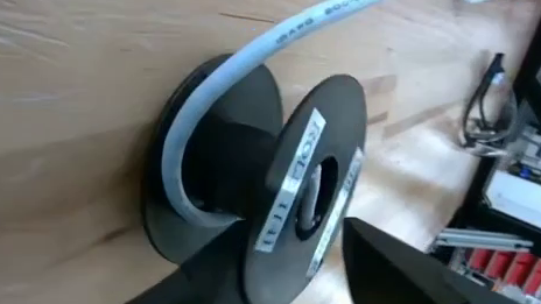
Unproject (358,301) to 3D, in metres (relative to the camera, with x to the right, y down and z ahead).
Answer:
(0.021, 0.036, 0.090)

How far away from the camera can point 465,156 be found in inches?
19.86

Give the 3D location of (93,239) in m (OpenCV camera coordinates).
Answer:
(-0.049, 0.024, 0.101)

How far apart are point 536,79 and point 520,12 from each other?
174 millimetres

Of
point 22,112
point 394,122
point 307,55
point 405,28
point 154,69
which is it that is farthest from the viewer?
point 394,122

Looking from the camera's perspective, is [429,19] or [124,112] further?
[429,19]

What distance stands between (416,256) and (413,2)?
0.547 ft

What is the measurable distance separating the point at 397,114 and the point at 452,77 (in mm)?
105

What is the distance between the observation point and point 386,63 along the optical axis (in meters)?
0.204

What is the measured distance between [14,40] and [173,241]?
72 millimetres

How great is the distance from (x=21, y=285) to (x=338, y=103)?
0.302 ft

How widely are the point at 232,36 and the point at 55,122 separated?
0.188 feet

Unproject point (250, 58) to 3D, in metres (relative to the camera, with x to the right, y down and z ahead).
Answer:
(-0.005, -0.024, 0.097)

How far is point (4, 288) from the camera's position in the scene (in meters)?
0.086

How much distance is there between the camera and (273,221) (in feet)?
0.282

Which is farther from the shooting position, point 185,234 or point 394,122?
point 394,122

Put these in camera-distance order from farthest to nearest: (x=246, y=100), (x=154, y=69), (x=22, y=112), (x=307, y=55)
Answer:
(x=307, y=55) → (x=246, y=100) → (x=154, y=69) → (x=22, y=112)

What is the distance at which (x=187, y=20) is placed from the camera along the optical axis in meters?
0.102

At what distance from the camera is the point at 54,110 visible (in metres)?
0.082

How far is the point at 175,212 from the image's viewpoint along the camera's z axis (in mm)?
113

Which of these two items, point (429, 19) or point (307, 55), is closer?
point (307, 55)

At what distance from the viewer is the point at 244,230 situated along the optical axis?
92mm

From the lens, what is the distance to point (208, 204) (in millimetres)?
111
